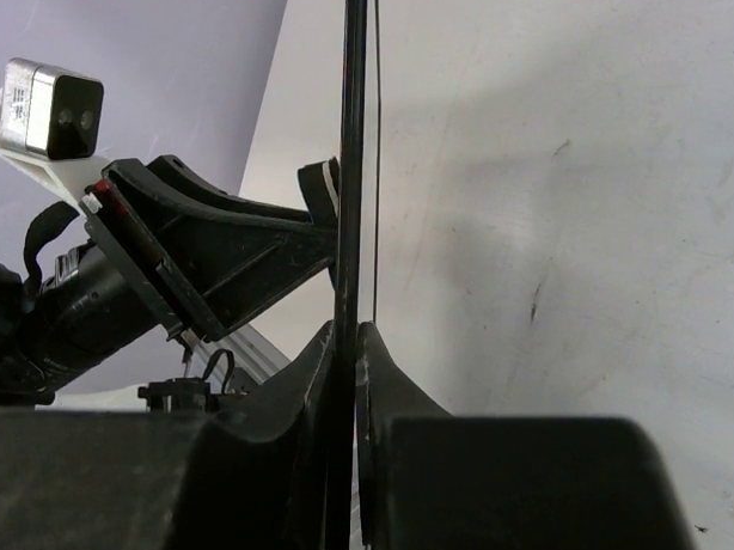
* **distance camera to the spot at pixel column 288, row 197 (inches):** 26
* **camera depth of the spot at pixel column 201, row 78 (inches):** 31
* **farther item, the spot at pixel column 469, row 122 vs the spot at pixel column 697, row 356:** spot at pixel column 469, row 122
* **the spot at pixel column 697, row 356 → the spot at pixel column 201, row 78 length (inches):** 31
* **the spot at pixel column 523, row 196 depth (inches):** 14
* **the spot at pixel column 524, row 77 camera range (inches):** 14
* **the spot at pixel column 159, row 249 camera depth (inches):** 9
